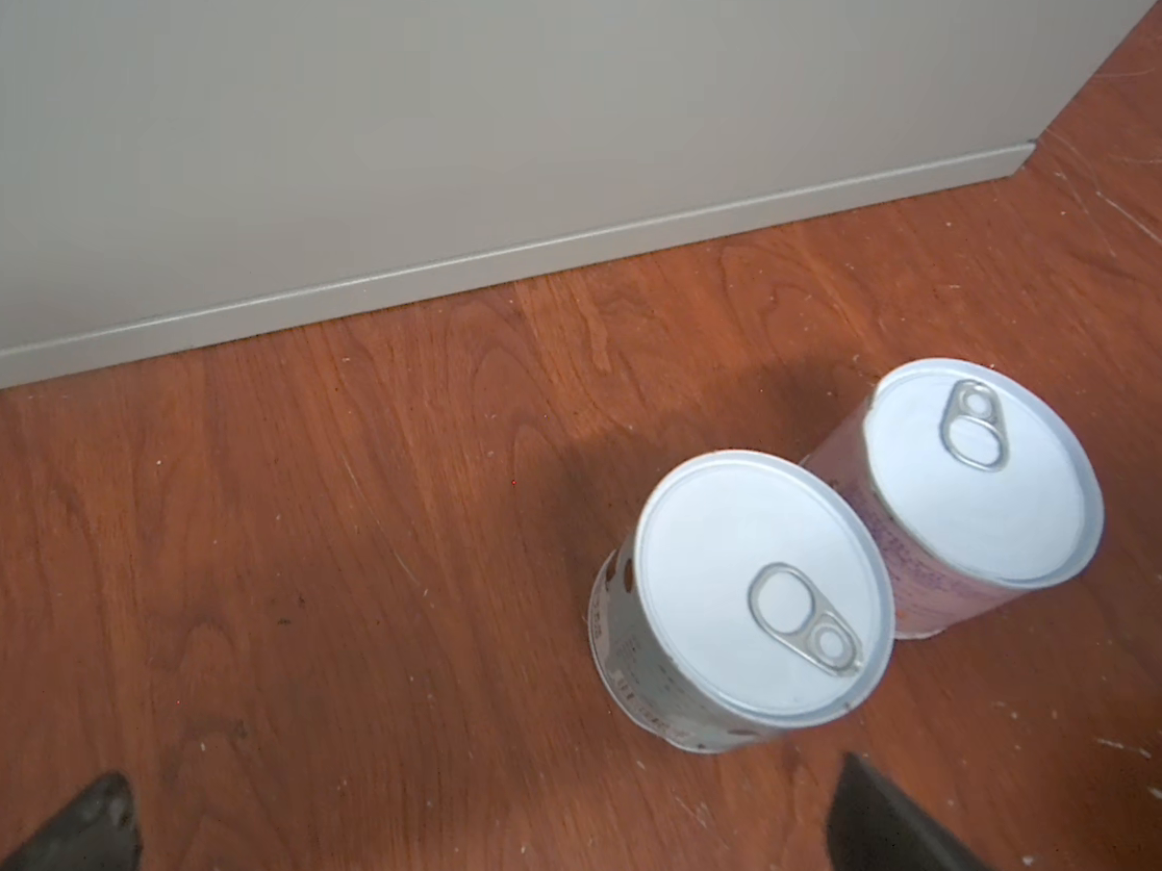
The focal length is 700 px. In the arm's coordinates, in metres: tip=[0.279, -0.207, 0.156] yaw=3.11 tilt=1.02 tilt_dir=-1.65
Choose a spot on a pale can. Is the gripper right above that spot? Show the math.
Pale can: pixel (748, 605)
Spot straight below the gripper: (441, 846)
Gap right in the image ~ 0.083 m
Gap up in the image ~ 0.053 m
Image right, in the arm's axes = (cos(yaw), sin(yaw)) = (cos(3.11), sin(3.11)) = (-1.000, 0.032)
Image up, in the arm's axes = (-sin(yaw), cos(yaw)) = (-0.032, -1.000)
Move = gap right * image right + gap up * image up = 0.083 * (-1.000, 0.032) + 0.053 * (-0.032, -1.000) = (-0.085, -0.050) m
Goal = tip + move = (0.279, -0.207) + (-0.085, -0.050) = (0.194, -0.257) m
Length of the move = sqrt((-0.085)**2 + (-0.050)**2) = 0.099 m
Lined up (within 0.02 m)? 0.099 >= 0.02, so no
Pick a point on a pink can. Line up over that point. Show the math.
Pink can: pixel (977, 497)
Spot straight below the gripper: (441, 846)
Gap right in the image ~ 0.163 m
Gap up in the image ~ 0.084 m
Image right, in the arm's axes = (cos(yaw), sin(yaw)) = (cos(3.11), sin(3.11)) = (-1.000, 0.032)
Image up, in the arm's axes = (-sin(yaw), cos(yaw)) = (-0.032, -1.000)
Move = gap right * image right + gap up * image up = 0.163 * (-1.000, 0.032) + 0.084 * (-0.032, -1.000) = (-0.166, -0.079) m
Goal = tip + move = (0.279, -0.207) + (-0.166, -0.079) = (0.113, -0.286) m
Length of the move = sqrt((-0.166)**2 + (-0.079)**2) = 0.184 m
Lined up to begin with (within 0.02 m)? 0.184 >= 0.02, so no
